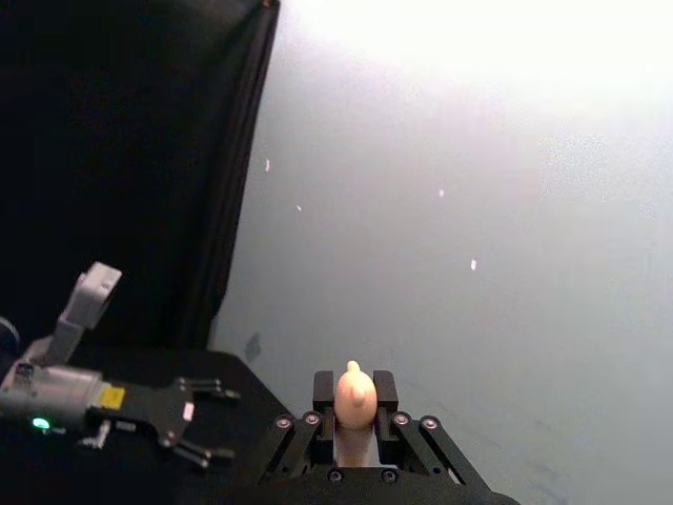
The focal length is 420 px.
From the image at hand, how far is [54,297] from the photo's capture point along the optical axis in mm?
907

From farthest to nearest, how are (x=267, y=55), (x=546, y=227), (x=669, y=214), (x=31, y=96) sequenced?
1. (x=267, y=55)
2. (x=31, y=96)
3. (x=546, y=227)
4. (x=669, y=214)

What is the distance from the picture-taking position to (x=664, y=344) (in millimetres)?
359

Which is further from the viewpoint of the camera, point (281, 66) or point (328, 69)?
point (281, 66)

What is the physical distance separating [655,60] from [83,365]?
945 millimetres

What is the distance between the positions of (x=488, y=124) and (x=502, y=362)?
297 mm

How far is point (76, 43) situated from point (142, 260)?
18.75 inches

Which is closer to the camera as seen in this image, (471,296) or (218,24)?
(471,296)

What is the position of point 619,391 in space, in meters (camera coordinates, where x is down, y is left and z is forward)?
(0.129, -0.264, 0.379)

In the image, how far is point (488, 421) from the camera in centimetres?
47.4

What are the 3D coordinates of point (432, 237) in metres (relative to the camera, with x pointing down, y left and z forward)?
(-0.022, -0.137, 0.577)

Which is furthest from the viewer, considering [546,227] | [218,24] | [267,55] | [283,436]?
[267,55]

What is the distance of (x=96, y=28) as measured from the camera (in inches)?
33.35

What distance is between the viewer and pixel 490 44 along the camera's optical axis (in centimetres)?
54.3

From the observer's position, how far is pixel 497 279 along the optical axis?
1.612ft

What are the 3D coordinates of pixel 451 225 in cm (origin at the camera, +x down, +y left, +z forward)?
(-3.6, -15.7, 55.4)

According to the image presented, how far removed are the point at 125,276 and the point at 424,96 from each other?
0.783 meters

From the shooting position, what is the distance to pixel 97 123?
883mm

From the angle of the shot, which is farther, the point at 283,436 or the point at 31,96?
the point at 31,96

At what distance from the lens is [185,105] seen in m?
0.975

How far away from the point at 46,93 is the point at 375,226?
720mm

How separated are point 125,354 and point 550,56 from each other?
897 mm

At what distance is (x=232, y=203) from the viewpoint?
1.054m
